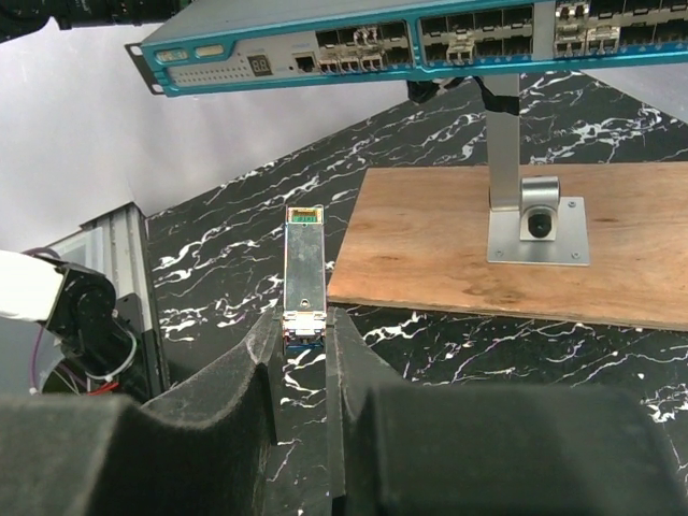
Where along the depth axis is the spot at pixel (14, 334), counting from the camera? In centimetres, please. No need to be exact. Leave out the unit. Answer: 62
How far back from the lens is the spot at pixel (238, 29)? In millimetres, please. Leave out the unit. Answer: 301
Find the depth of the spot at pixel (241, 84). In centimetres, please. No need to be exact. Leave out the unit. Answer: 33
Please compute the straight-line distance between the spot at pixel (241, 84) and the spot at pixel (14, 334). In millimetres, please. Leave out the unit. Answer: 532
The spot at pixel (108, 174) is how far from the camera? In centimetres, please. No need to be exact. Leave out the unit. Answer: 71
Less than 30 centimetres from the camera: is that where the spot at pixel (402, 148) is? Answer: No
